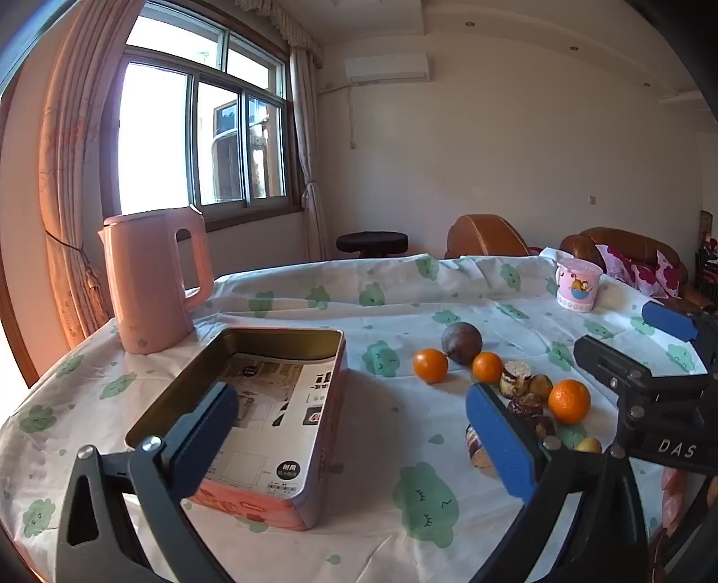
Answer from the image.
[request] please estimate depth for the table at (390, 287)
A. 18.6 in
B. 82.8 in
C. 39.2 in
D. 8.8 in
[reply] A.
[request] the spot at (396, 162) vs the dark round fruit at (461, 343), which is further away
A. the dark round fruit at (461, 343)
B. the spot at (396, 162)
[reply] B.
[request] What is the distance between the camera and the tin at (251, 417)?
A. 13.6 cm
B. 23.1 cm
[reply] B.
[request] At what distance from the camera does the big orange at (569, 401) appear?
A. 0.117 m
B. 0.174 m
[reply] B.
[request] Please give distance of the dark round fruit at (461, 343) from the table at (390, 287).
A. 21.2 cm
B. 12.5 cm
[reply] A.
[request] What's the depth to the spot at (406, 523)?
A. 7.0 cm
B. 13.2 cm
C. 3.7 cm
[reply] B.
